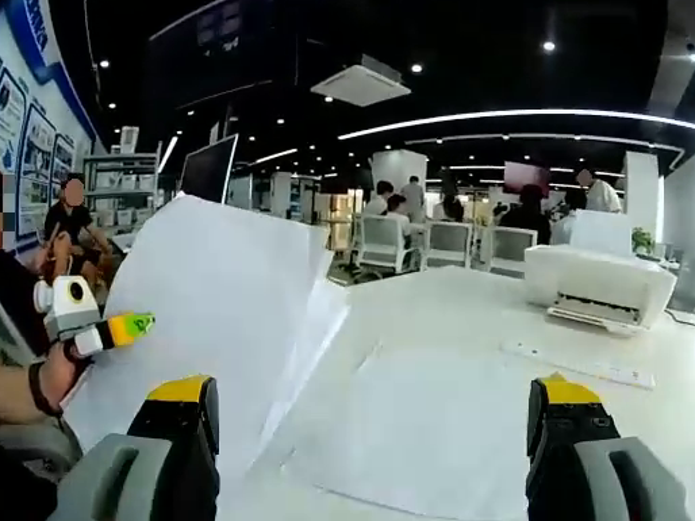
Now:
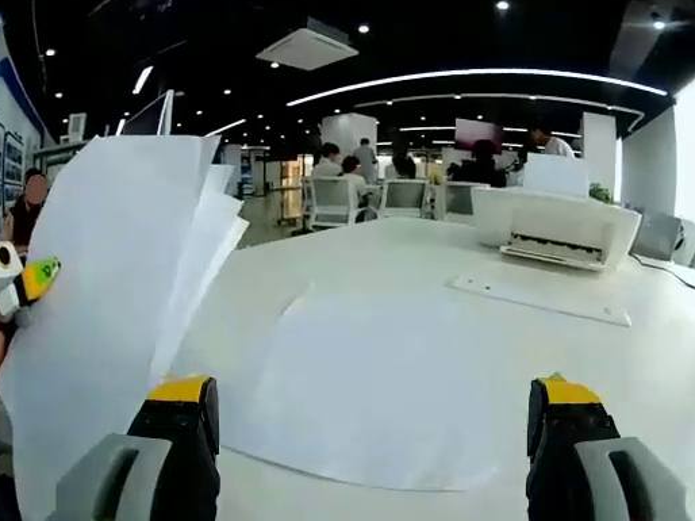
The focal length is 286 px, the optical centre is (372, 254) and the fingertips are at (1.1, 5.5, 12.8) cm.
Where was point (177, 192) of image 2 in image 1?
[286, 278]
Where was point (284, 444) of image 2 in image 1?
[362, 482]
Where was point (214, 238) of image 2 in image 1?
[323, 326]
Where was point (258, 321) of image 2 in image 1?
[335, 375]
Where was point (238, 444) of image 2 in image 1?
[326, 481]
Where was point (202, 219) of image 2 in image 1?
[313, 310]
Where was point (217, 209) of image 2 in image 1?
[325, 299]
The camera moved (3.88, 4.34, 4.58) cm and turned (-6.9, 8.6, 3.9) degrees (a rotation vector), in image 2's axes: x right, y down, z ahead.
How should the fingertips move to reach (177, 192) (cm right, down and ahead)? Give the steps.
Same point in image 1: (286, 278)
Lens distortion: too large to triangulate
Estimated depth ≈ 16.4 cm
Right of the camera ≈ -13.7 cm
Down from the camera ≈ -4.3 cm
From the fingertips = (right, down, depth) - fingertips = (-13.7, -4.3, 16.4) - (1.1, 5.5, 12.8) = (-14.8, -9.8, 3.6) cm
Would the fingertips close on that exact spot? no
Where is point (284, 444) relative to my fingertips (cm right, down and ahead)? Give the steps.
Same point in image 1: (362, 482)
Lens distortion: too large to triangulate
Estimated depth ≈ 14.5 cm
Right of the camera ≈ -5.6 cm
Down from the camera ≈ 12.1 cm
From the fingertips = (right, down, depth) - fingertips = (-5.6, 12.1, 14.5) - (1.1, 5.5, 12.8) = (-6.7, 6.6, 1.7) cm
Would the fingertips close on that exact spot? no
